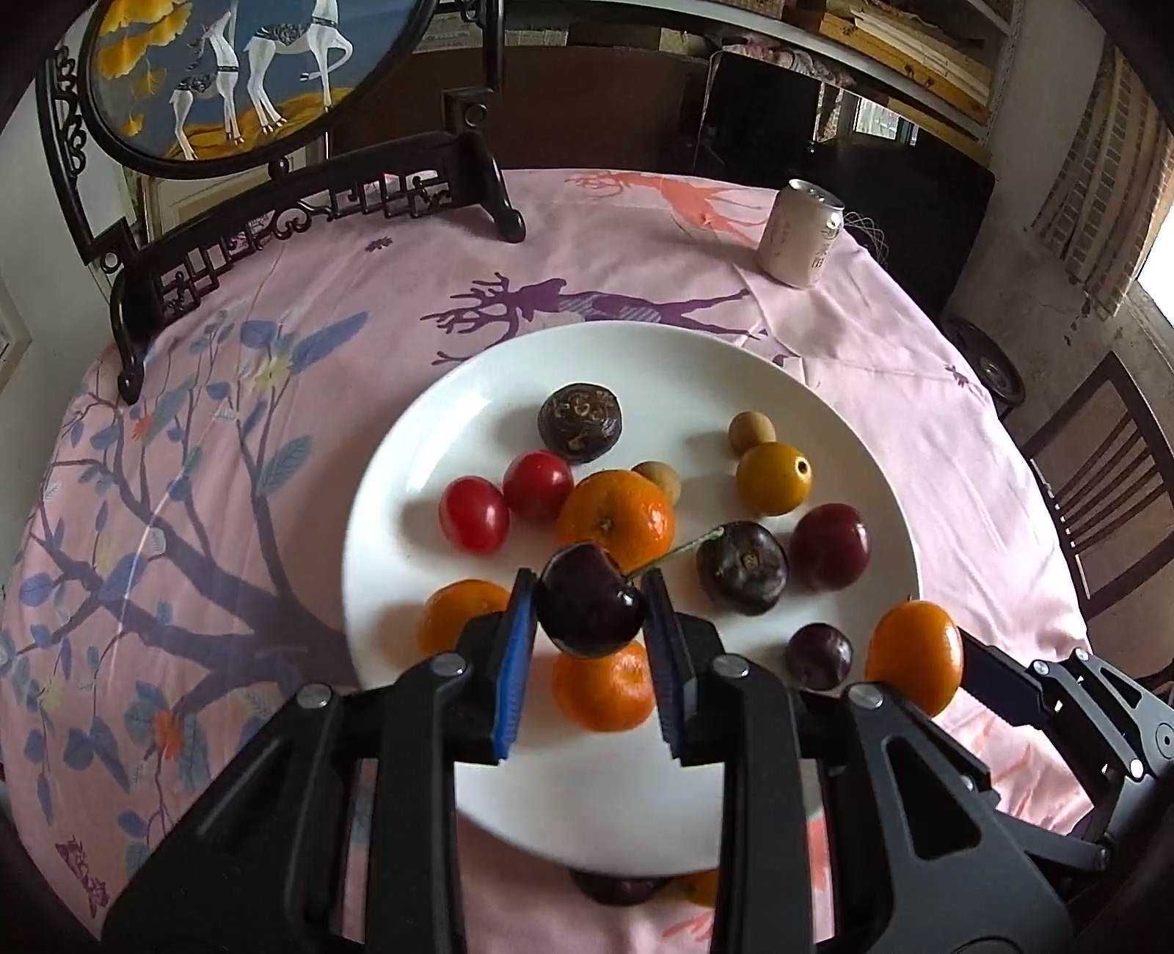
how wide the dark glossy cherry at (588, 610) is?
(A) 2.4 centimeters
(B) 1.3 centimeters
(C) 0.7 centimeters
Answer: (A) 2.4 centimeters
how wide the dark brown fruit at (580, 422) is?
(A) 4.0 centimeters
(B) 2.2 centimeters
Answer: (A) 4.0 centimeters
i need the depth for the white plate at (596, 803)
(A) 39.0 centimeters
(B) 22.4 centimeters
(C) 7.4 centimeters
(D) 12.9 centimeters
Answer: (D) 12.9 centimeters
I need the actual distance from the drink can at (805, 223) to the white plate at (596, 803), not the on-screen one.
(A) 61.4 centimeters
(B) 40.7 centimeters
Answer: (B) 40.7 centimeters
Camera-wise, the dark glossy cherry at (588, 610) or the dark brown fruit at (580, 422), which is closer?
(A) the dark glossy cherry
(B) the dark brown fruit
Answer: (A) the dark glossy cherry
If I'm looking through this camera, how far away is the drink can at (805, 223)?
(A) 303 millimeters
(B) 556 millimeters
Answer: (A) 303 millimeters
